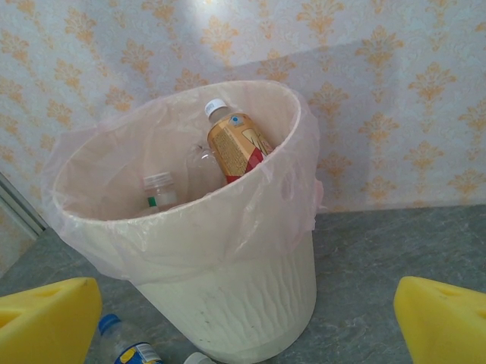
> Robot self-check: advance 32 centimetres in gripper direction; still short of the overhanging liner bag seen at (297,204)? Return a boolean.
false
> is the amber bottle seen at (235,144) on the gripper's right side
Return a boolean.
false
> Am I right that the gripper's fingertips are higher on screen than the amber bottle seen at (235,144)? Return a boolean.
false
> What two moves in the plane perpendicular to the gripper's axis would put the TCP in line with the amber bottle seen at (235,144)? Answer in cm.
left 1.3 centimetres; down 4.6 centimetres
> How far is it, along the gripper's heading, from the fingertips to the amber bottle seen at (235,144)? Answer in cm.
~27.1 centimetres
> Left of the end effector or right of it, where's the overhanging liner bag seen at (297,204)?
right
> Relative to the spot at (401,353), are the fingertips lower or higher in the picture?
higher
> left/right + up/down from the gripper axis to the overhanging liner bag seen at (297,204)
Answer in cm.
right 4.2 centimetres; down 5.4 centimetres
